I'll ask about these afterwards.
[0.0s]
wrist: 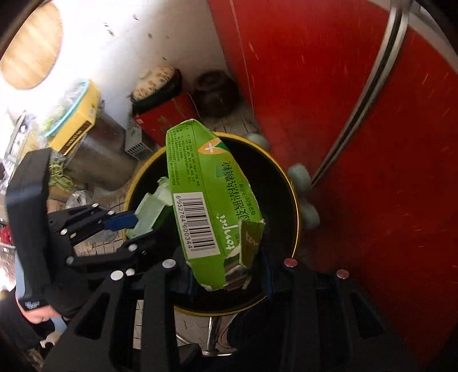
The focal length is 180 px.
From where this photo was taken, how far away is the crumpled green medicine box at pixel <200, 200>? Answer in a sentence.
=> The crumpled green medicine box at pixel <200, 200> sits about 9.8 cm away.
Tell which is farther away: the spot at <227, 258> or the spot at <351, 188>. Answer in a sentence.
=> The spot at <351, 188> is farther.
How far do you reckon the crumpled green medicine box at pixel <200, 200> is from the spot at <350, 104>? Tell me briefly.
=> Estimated: 16.0 cm.
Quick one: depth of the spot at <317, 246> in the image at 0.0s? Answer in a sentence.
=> It's roughly 41.2 cm from the lens.
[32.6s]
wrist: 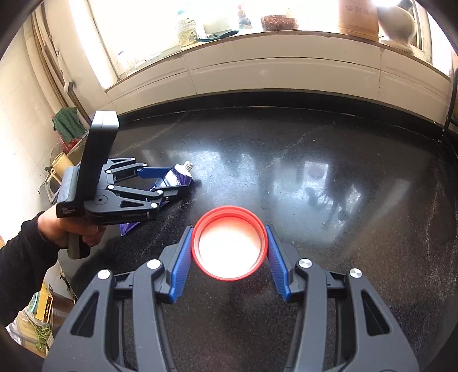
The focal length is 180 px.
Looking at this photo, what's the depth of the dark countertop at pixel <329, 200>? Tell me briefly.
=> Roughly 18.3 cm from the viewpoint.
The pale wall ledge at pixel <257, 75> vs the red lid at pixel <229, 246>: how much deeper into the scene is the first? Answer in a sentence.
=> I'd say 20.7 cm.
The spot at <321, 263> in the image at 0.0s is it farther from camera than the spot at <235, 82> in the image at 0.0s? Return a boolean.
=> False
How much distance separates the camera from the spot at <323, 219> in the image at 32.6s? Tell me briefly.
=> Maybe 17.1 cm.
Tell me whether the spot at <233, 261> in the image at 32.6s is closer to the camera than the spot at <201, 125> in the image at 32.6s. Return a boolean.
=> True
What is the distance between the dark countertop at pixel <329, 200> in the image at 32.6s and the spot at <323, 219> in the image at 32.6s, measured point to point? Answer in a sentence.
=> It's about 2.7 cm.
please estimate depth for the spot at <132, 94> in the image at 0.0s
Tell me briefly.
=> Maybe 63.1 cm.
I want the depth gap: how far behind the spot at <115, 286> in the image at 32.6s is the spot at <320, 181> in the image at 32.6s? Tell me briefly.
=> Estimated 14.2 cm.
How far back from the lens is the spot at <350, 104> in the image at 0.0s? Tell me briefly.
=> 12.5 cm.
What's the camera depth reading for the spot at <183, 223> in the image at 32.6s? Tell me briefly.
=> 21.2 cm, roughly.
